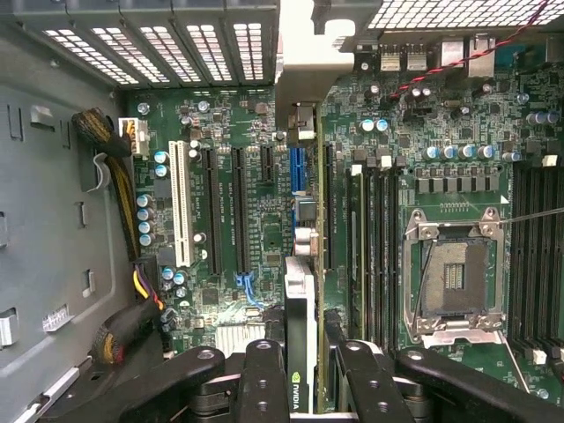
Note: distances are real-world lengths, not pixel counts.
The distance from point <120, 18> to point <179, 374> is 13.4 cm.
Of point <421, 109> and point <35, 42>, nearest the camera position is point <35, 42>.
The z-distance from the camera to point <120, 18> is 13.6 cm.
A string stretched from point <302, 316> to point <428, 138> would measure 18.0 cm.
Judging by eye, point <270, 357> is 10.0 cm from the camera.
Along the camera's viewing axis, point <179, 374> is 8.9 cm out.
